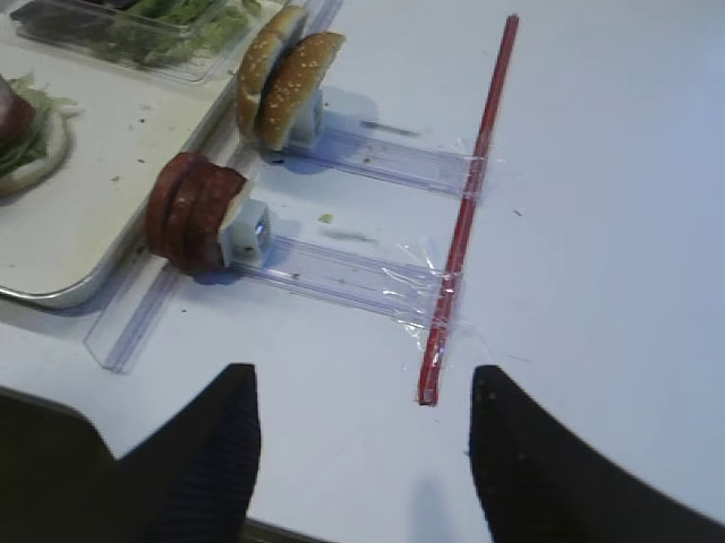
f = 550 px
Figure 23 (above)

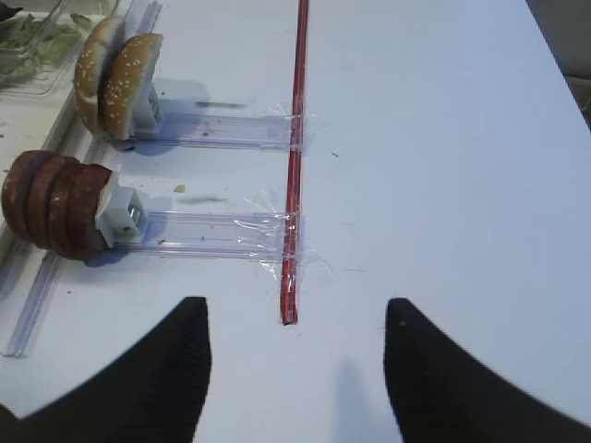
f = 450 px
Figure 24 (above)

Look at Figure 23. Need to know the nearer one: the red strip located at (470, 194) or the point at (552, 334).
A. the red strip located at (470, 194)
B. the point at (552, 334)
B
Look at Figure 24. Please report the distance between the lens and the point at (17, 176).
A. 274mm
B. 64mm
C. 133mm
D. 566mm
A
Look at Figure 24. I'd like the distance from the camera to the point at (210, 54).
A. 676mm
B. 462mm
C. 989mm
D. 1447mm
B
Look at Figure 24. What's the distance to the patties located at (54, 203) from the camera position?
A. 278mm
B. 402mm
A
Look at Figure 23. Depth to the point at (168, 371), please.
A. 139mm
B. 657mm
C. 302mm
C
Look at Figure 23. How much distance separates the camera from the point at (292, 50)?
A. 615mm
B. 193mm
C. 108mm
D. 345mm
D
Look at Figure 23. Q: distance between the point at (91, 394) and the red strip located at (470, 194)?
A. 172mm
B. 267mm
B
